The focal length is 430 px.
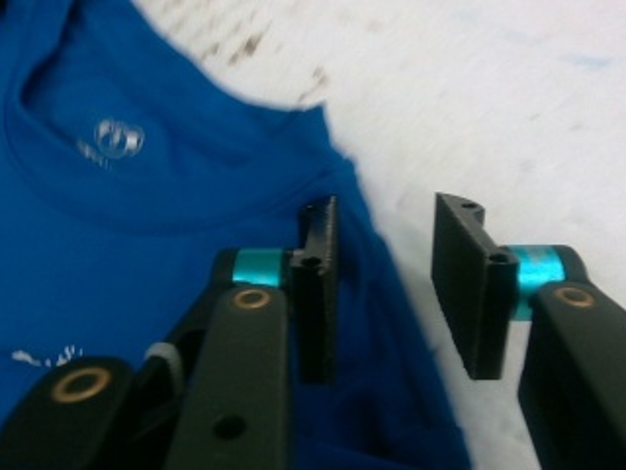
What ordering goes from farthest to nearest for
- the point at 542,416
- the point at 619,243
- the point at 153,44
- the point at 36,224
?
the point at 153,44
the point at 36,224
the point at 619,243
the point at 542,416

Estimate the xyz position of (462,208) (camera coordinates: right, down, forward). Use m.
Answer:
(0.032, -0.006, 0.088)

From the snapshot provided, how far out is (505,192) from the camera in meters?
0.117

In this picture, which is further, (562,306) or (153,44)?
(153,44)

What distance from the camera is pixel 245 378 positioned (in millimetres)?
54

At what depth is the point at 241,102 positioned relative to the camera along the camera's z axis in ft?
0.464

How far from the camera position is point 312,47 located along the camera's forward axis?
15.4cm

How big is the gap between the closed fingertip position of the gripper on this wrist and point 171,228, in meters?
0.057

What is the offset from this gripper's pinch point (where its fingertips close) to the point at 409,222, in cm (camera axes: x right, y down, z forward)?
(1.0, -1.0, 0.7)

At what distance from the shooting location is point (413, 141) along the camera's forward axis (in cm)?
13.0

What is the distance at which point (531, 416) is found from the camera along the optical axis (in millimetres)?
68

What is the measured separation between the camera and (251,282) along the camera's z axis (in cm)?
8.1

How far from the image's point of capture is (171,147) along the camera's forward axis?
13.5 cm

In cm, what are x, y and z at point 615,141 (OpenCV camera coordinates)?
(9.0, -2.8, 12.0)

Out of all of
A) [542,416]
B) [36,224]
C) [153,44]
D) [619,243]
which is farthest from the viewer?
[153,44]

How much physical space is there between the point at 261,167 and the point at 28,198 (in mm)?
74

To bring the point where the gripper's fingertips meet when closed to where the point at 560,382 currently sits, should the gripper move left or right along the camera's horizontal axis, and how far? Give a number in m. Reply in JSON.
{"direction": "right", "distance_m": 0.018}

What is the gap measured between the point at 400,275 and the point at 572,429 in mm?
57

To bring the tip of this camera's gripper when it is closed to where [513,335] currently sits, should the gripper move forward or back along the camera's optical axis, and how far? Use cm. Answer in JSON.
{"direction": "back", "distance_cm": 2.3}

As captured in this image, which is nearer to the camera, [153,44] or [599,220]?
[599,220]

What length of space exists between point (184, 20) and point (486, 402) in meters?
0.170

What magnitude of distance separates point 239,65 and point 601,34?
0.416 feet

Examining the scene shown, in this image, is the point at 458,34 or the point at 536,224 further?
the point at 458,34

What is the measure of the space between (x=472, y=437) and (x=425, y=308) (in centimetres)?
3.1

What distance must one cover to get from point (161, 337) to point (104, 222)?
0.138 ft

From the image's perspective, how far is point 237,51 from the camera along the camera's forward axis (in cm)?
15.8

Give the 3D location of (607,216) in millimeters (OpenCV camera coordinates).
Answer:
(80, -5, 110)
